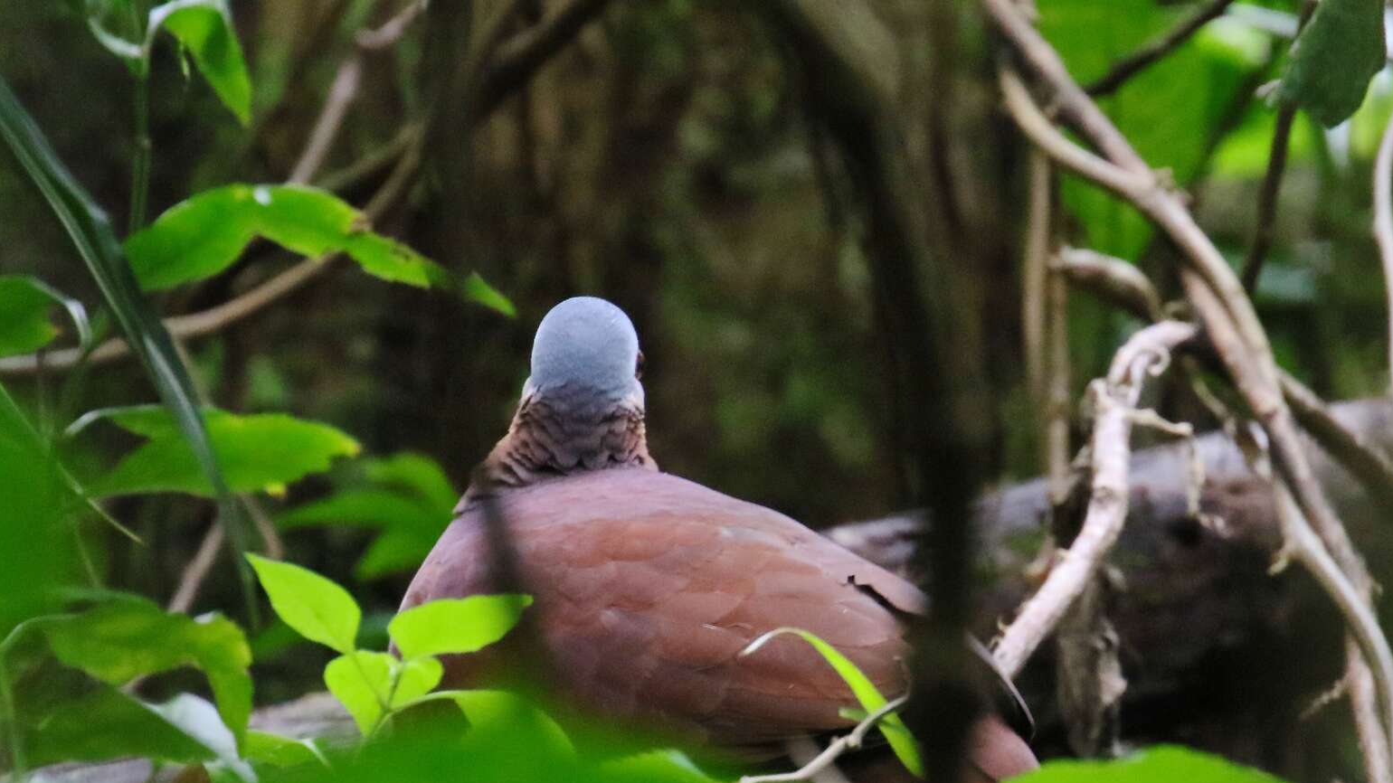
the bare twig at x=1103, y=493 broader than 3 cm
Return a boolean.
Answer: False
